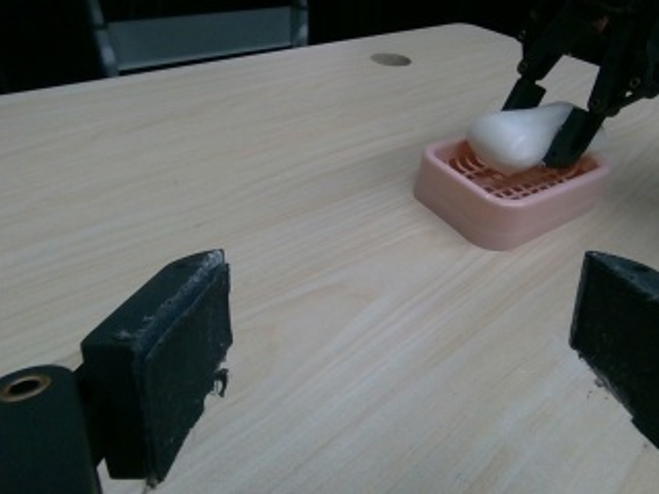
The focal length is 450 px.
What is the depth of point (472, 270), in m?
0.266
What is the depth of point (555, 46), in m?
0.288
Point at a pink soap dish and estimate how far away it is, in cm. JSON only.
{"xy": [497, 206], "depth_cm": 26.5}
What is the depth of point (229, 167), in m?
0.324
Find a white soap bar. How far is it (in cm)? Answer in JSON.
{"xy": [509, 136], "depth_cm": 27.6}
